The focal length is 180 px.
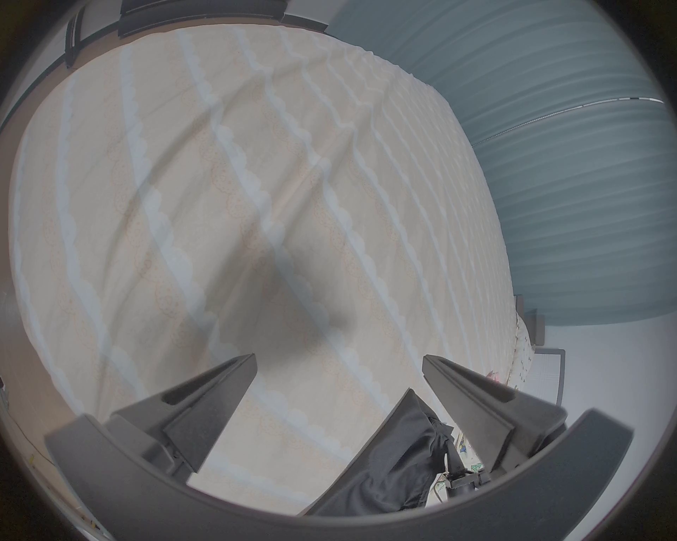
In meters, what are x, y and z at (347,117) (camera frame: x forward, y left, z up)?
(0.192, -0.013, 0.197)

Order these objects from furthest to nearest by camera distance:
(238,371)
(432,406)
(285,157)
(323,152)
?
(432,406) → (323,152) → (285,157) → (238,371)

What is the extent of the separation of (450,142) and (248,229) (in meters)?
0.668

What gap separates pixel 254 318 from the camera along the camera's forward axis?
12.3 centimetres

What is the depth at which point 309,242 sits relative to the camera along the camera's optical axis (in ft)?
0.499

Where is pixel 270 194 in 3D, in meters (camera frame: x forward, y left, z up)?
(0.135, 0.053, 0.061)

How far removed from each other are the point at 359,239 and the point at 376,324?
0.091 metres

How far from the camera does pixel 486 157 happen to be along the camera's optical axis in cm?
88.2

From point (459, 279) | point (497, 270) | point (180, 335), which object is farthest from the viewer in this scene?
point (497, 270)

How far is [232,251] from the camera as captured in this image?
11.7 cm

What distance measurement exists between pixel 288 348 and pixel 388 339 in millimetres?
116

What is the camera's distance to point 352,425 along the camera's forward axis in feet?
0.524

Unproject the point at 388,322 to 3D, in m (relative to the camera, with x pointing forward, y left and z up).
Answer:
(0.198, -0.057, -0.058)

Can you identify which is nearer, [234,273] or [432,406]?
[234,273]

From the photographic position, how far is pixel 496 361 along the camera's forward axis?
0.560 m

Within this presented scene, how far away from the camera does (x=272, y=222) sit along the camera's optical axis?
13.5 centimetres

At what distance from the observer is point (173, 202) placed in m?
0.094

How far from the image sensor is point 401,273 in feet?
0.714

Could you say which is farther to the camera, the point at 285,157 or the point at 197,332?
the point at 285,157

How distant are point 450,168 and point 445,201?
159 mm

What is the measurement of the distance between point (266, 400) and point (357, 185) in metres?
0.221

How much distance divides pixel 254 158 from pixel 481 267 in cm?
58.3

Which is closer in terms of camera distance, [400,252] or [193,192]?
[193,192]
